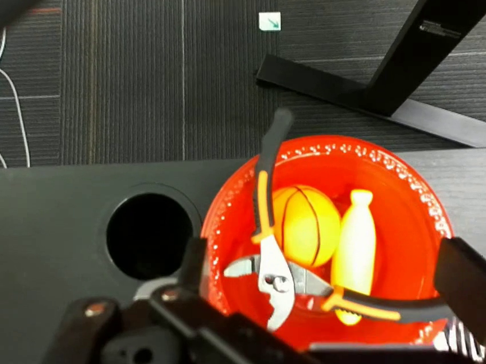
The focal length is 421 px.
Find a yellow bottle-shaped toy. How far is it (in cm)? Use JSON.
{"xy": [355, 243], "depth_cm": 29.2}
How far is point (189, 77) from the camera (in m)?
1.109
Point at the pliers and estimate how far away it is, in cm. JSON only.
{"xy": [275, 272], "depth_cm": 27.9}
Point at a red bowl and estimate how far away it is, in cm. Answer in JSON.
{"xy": [418, 190], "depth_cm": 28.7}
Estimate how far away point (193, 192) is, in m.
0.342
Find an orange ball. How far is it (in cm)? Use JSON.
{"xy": [306, 226], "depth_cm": 28.1}
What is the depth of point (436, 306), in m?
0.262
